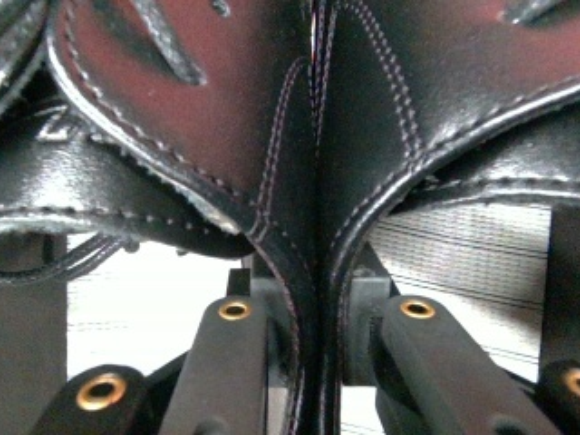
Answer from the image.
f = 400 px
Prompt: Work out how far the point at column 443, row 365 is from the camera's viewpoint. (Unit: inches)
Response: 2.4

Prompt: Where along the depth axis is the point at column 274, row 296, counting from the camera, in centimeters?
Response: 7.7

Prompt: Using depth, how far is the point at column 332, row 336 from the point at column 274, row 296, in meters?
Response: 0.014

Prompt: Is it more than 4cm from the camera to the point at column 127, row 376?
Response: Yep

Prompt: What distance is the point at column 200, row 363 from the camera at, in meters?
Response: 0.061

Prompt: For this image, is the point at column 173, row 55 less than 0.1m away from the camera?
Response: Yep

